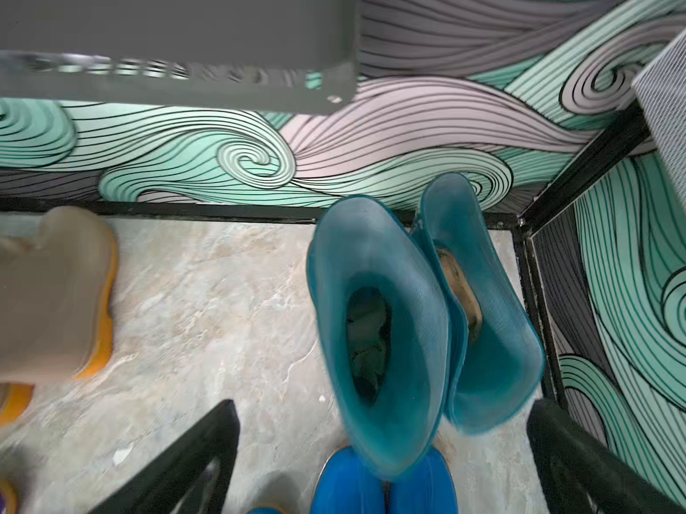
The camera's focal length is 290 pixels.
<question>Quick one: is the beige boot at <31, 332> right or left of the gripper in the frame?
(A) left (B) right</question>
<answer>A</answer>
<question>The beige boot at <31, 332>: which way does the bright blue boot at <498, 357> have to move to get there, right or left?
(A) right (B) left</question>
<answer>B</answer>
<question>Which way, closer to the camera or farther from it, must the beige boot at <31, 332> be carried to arrive at the bright blue boot at <498, 357>?
(A) farther (B) closer</question>
<answer>B</answer>
